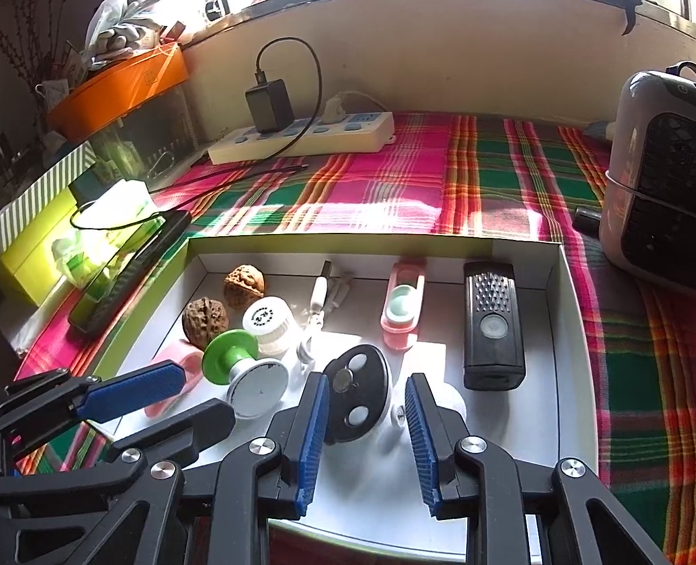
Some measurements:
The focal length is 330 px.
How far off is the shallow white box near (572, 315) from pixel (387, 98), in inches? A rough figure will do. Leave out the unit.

16

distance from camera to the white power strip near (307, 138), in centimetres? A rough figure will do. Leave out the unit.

37

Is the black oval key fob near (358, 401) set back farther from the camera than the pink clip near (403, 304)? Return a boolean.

false

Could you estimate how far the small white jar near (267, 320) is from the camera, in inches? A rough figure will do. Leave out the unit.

7

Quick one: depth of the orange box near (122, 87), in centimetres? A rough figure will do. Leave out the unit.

33

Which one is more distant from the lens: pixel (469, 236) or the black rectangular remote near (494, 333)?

pixel (469, 236)

